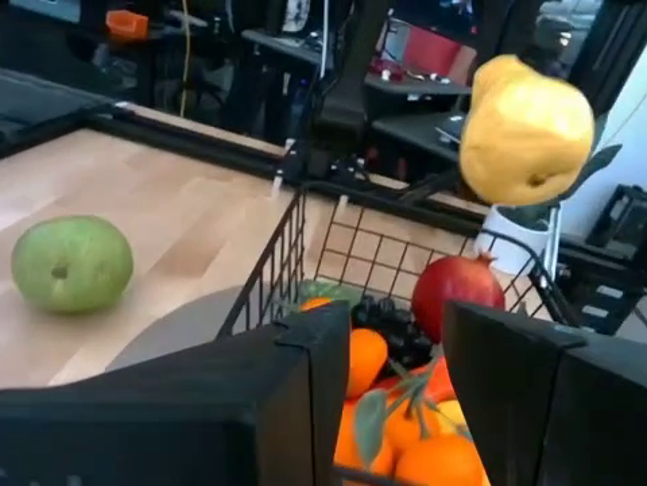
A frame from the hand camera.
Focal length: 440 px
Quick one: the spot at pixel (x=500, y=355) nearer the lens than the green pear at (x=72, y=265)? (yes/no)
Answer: yes
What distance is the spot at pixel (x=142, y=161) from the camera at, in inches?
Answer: 26 in
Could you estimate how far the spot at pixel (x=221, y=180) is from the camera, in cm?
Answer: 68 cm
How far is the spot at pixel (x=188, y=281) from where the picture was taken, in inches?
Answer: 18 in
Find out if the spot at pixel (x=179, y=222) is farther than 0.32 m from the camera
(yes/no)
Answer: yes
